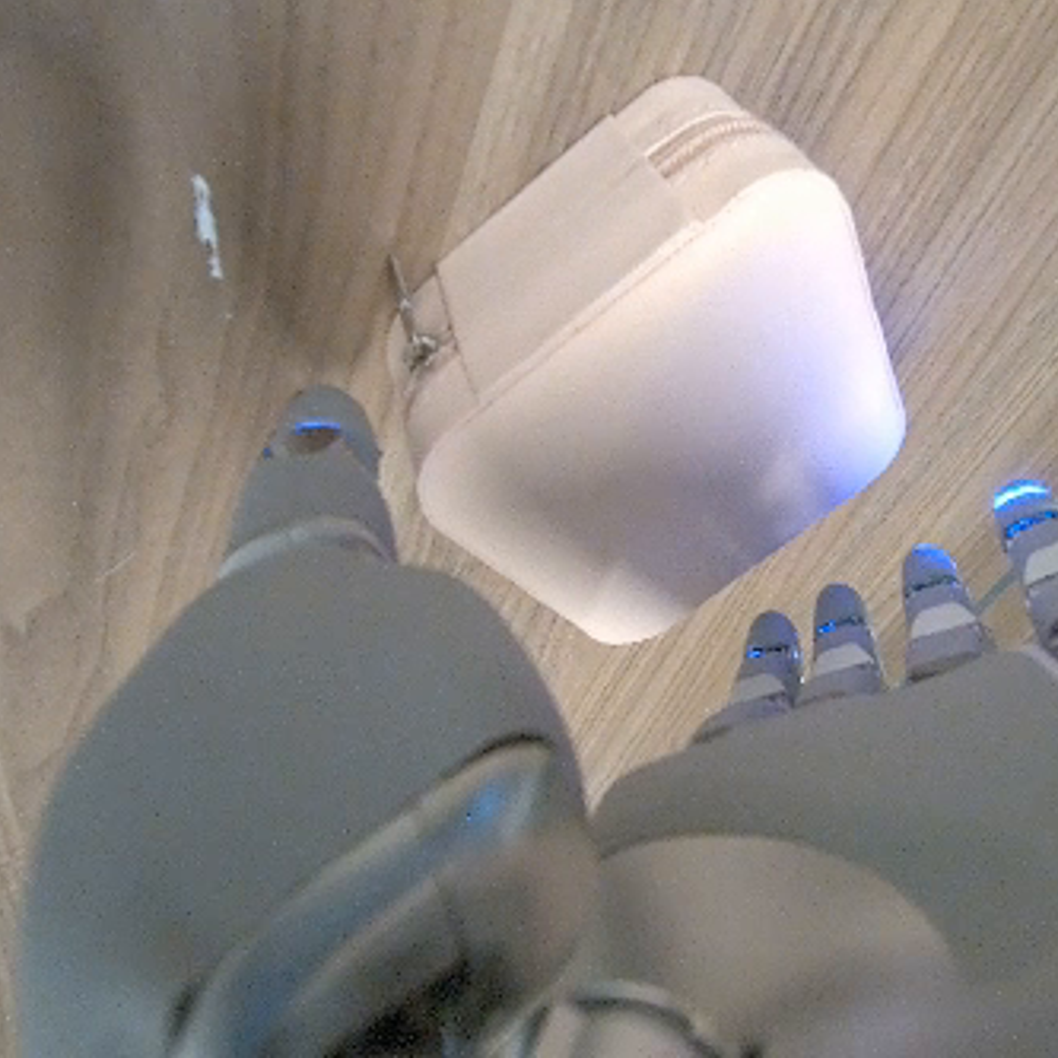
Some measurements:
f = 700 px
Q1. For a 2.4 inches opening, is the box narrow enough?
A1. No.

Q2. How far is the box from me, looking through this camera?
A2. The box sits about 5.3 inches away.

